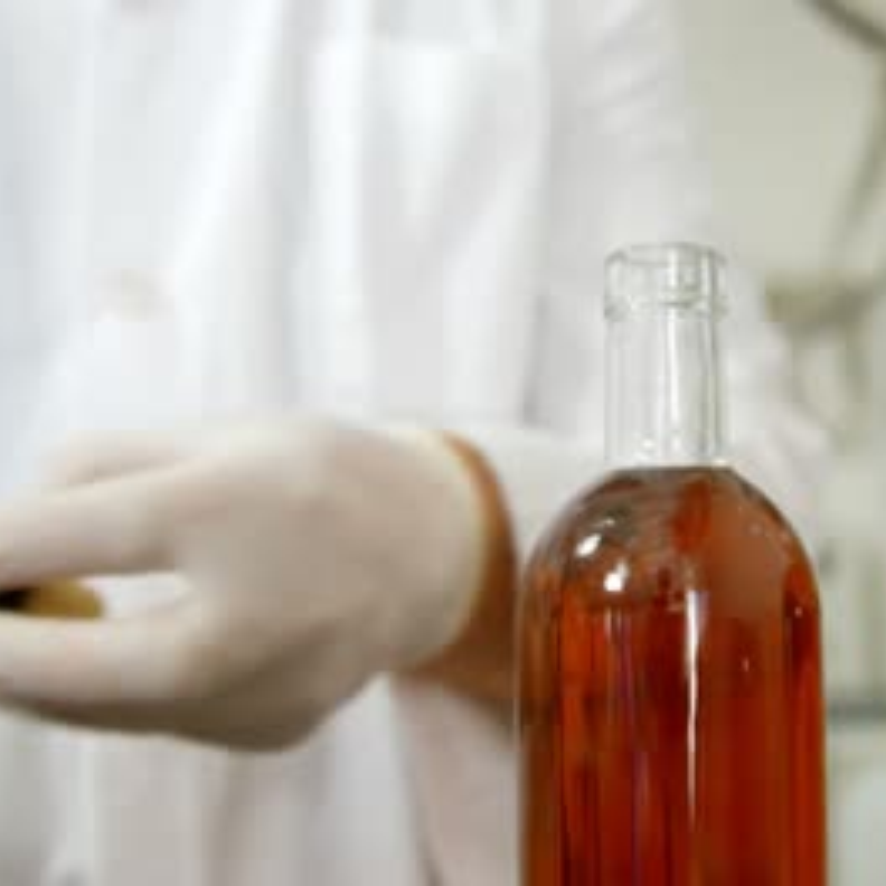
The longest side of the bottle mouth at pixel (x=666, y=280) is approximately 1.1 inches.
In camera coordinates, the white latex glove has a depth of 24.9 inches.
